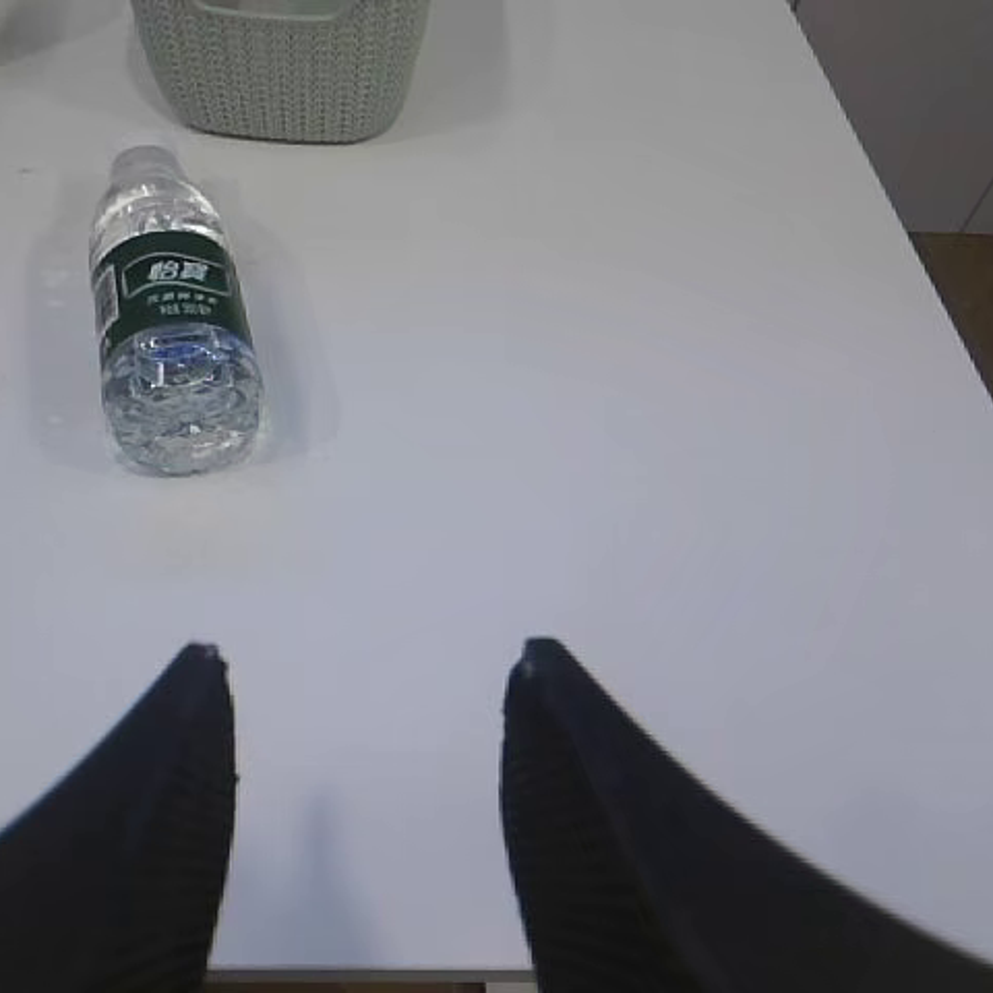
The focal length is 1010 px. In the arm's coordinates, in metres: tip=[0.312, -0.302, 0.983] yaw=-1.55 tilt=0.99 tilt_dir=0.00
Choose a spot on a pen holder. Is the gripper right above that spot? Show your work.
Pen holder: pixel (280, 71)
Spot straight below the gripper: (327, 934)
Offset right in the image: about -0.026 m
Offset up in the image: about 0.381 m
Image right, in the arm's axes = (cos(yaw), sin(yaw)) = (cos(-1.55), sin(-1.55)) = (0.021, -1.000)
Image up, in the arm's axes = (-sin(yaw), cos(yaw)) = (1.000, 0.021)
Move = offset right * image right + offset up * image up = -0.026 * (0.021, -1.000) + 0.381 * (1.000, 0.021) = (0.380, 0.034) m
Goal = tip + move = (0.312, -0.302) + (0.380, 0.034) = (0.692, -0.268) m
Length of the move = sqrt(0.380^2 + 0.034^2) = 0.382 m
Lined up (within 0.02 m)? 0.382 >= 0.02, so no
